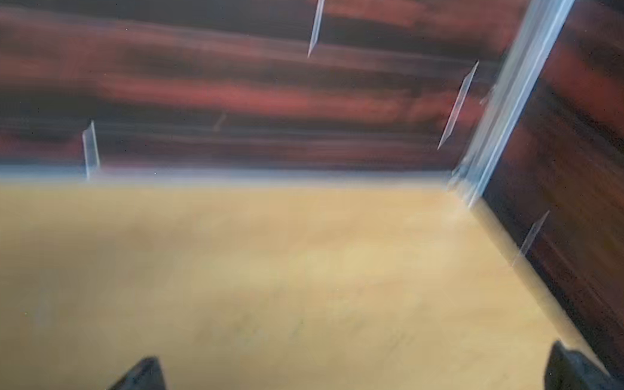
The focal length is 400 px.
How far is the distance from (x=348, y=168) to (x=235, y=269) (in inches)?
8.23

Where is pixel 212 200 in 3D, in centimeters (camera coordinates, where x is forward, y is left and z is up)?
(44.0, 10.2, -0.3)

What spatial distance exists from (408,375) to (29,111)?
1.455ft

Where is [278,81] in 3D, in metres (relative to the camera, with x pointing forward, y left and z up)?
(0.465, 0.037, 0.125)

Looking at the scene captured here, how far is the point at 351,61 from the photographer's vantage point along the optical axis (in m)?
0.46

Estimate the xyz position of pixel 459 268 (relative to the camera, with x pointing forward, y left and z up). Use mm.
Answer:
(432, -162, -73)

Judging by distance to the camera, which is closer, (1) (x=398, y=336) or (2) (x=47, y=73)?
(1) (x=398, y=336)

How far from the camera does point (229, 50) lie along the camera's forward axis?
0.43m

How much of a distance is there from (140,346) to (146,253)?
8.3cm

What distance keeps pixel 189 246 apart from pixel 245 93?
0.17 meters

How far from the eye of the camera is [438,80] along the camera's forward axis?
1.640 ft

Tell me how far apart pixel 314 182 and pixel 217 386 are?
23.9cm

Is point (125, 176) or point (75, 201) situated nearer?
point (75, 201)

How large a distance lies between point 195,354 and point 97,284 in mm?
100

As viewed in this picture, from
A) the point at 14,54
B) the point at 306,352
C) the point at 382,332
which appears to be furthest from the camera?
the point at 14,54

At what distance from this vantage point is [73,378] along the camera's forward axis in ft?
0.98

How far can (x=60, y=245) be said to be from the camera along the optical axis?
1.218 feet

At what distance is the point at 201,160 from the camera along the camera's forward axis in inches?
19.16

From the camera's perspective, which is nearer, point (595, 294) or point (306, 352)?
point (306, 352)

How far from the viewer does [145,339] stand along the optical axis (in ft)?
1.07

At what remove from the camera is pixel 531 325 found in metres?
0.39

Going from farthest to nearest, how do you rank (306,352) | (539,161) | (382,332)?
(539,161) > (382,332) > (306,352)

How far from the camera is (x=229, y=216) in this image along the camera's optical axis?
1.403ft
